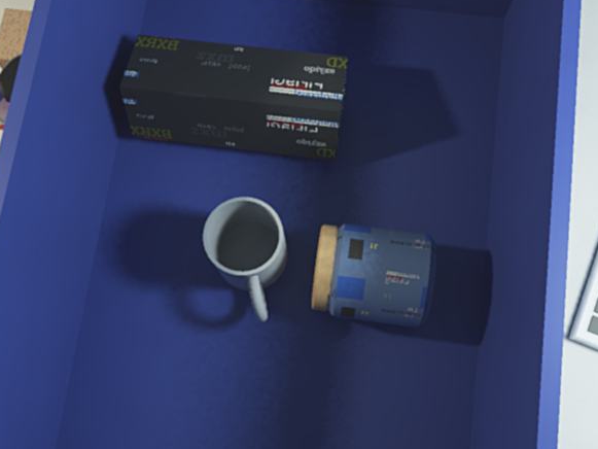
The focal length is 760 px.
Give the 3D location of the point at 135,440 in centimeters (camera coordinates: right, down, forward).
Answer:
(-15.1, 19.9, 69.6)

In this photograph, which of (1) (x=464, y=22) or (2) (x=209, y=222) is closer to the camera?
(2) (x=209, y=222)

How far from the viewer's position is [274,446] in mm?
691

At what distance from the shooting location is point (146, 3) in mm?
805

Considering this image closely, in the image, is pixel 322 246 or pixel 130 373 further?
pixel 130 373

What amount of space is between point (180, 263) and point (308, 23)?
284 mm

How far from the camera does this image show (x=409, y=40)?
78.6 centimetres

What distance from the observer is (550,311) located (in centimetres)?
49.8

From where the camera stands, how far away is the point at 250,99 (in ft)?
2.230

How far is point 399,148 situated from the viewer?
2.484ft

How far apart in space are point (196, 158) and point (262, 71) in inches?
4.71

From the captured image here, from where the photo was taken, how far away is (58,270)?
0.648 m

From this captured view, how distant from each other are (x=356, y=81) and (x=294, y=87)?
0.359ft

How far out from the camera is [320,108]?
0.675m

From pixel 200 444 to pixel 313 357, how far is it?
0.427 ft

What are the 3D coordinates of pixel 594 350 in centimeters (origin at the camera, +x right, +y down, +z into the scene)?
(27.2, 11.6, 70.7)

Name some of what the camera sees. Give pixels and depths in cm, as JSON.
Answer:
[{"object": "mug", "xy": [247, 247], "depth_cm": 73.3}, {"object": "box", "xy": [235, 96], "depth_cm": 68.2}, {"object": "jar", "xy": [375, 274], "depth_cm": 64.3}]
